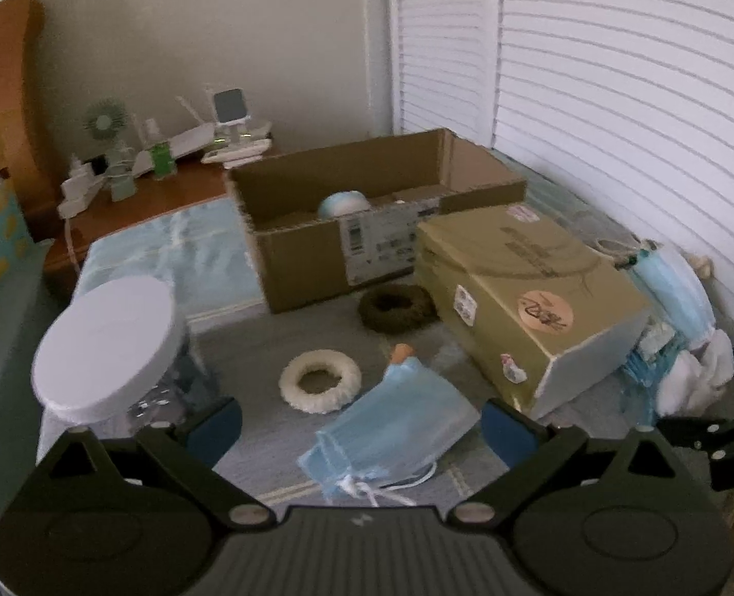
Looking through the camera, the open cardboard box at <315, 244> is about 240 mm away.
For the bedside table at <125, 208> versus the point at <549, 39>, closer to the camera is the point at <549, 39>.
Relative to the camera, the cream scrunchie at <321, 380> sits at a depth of 222 mm.
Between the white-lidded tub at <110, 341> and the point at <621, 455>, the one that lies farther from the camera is the white-lidded tub at <110, 341>.
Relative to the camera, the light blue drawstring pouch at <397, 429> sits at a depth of 164 mm.
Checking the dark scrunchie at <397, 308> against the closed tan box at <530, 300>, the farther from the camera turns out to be the dark scrunchie.
